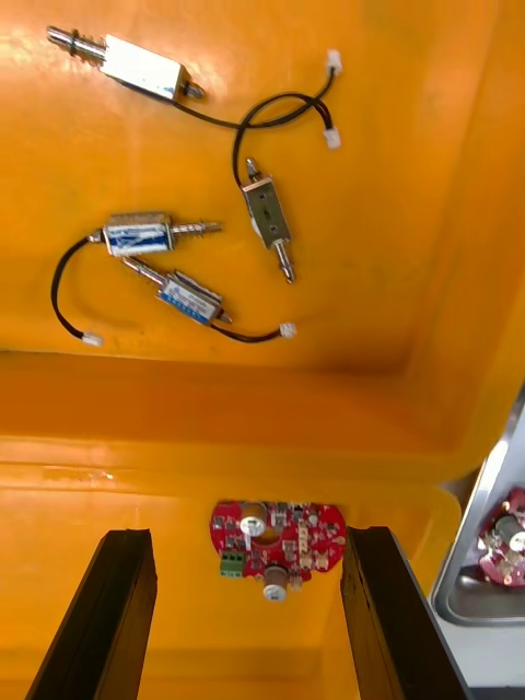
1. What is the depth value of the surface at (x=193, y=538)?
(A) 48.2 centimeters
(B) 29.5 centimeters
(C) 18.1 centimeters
B
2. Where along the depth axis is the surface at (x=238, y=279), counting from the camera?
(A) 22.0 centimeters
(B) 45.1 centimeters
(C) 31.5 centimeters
A
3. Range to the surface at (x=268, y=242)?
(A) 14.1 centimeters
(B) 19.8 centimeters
B
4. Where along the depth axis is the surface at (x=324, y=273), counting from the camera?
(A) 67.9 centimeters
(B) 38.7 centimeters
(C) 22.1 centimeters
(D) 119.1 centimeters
C
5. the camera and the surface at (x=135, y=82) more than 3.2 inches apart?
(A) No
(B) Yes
B
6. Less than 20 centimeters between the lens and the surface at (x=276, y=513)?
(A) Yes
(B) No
B
